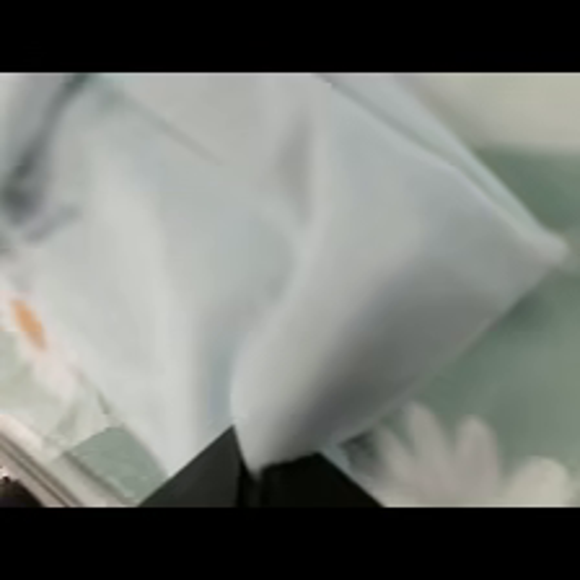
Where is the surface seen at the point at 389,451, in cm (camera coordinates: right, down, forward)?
(4.3, 4.0, 18.4)

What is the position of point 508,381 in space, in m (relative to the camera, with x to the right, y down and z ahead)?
(0.063, 0.014, 0.145)

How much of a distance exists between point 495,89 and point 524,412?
76 mm

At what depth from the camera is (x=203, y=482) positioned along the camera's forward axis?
14.2 centimetres

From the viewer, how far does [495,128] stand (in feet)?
0.417

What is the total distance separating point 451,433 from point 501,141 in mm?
78

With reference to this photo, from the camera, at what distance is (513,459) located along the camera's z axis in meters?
0.156

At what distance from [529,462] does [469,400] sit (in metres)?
0.022

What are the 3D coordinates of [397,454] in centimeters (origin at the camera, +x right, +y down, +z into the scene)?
(4.5, 4.0, 18.2)

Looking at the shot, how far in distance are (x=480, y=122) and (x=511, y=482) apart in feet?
0.312

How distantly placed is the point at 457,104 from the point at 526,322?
0.051 metres

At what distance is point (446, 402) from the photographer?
0.160 metres

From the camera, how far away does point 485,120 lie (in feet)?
0.420

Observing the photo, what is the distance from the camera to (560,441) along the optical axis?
5.79 inches

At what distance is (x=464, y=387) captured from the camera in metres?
0.154

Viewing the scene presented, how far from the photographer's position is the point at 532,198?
12.7 centimetres

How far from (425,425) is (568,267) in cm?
6.2

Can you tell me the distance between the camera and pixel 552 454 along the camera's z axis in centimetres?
15.0
